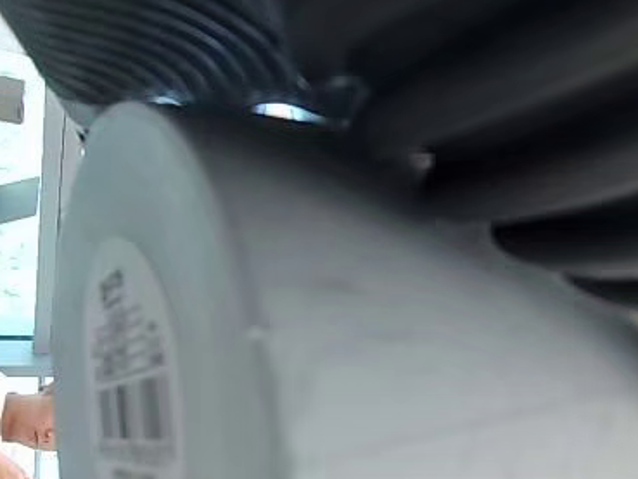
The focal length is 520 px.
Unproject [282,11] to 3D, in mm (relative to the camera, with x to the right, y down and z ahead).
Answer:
(-4, -27, 63)

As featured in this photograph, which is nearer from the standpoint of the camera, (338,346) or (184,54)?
(338,346)

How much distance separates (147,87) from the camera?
84 millimetres

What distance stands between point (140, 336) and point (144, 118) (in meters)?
0.029

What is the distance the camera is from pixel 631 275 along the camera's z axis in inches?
2.42

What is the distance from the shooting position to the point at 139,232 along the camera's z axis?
73 millimetres

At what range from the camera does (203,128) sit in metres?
0.065

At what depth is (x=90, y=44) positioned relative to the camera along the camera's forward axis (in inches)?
3.08

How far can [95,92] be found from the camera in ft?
0.290

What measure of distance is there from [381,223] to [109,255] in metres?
0.043

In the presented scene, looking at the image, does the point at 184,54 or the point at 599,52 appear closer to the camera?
the point at 599,52

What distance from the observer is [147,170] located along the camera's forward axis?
69 millimetres

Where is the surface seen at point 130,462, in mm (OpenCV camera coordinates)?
(-28, 33, 78)

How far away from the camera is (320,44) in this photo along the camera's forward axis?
0.207ft

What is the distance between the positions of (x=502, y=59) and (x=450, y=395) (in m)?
0.036

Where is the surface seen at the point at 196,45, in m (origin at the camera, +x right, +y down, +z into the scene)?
(-0.017, -0.027, 0.074)

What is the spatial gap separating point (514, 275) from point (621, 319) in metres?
0.017

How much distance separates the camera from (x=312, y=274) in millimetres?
58

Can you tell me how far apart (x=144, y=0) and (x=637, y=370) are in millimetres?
80
